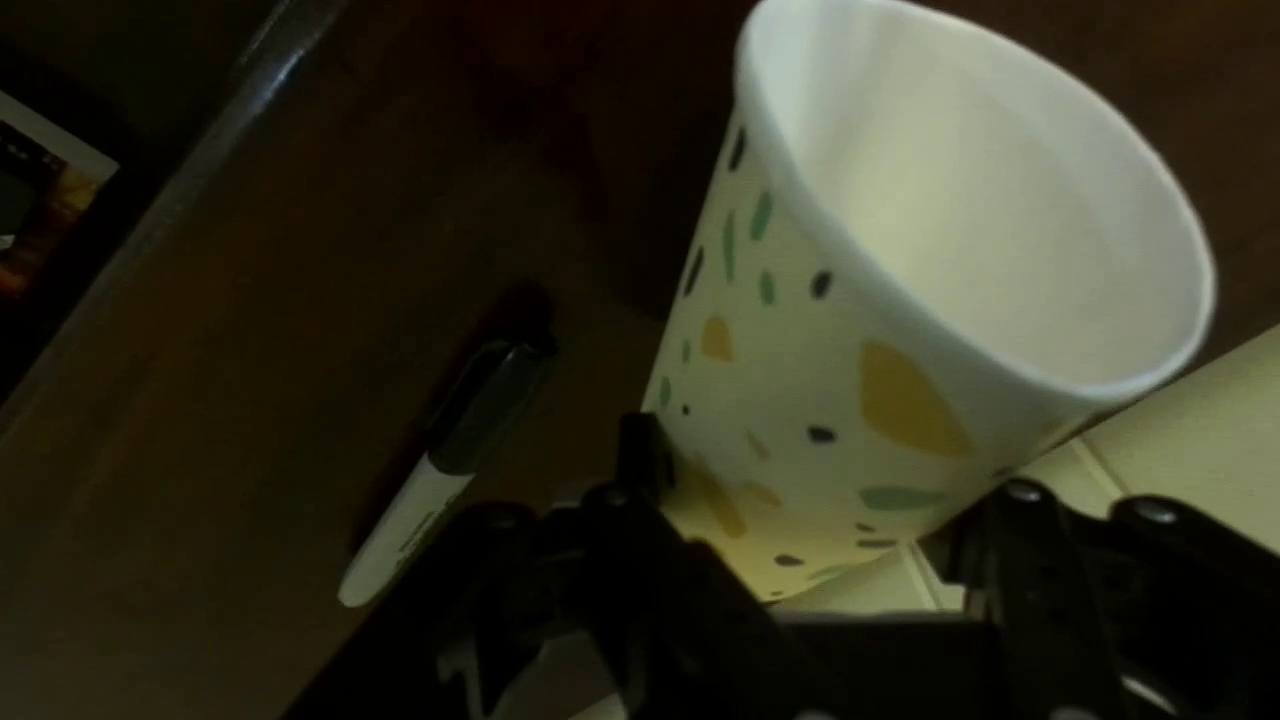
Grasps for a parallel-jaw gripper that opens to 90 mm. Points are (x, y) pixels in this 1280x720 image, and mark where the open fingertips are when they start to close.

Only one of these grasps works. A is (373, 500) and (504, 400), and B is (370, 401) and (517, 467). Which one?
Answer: B

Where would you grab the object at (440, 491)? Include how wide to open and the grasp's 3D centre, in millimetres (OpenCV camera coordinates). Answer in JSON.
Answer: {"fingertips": [[370, 456], [471, 491]], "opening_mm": 35, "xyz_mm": [-71, 36, 236]}

